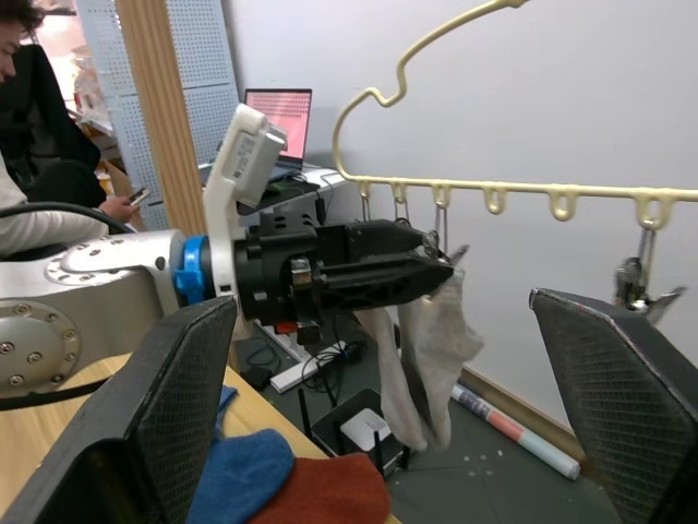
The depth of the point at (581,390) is 84 millimeters.
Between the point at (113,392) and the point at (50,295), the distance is 156 millimeters.
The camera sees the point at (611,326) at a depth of 76 millimeters.
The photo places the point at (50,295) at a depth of 187 millimeters.
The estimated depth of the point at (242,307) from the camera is 215 millimeters.
